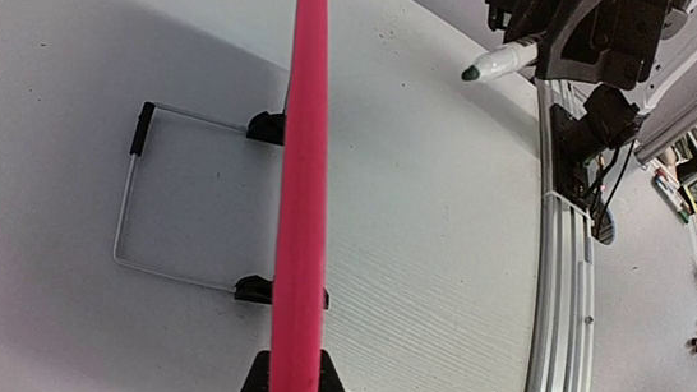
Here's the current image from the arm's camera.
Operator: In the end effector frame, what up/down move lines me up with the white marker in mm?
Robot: Moving 58mm up aligns it.
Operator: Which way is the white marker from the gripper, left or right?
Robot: Should be right.
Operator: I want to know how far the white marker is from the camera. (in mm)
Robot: About 129mm.
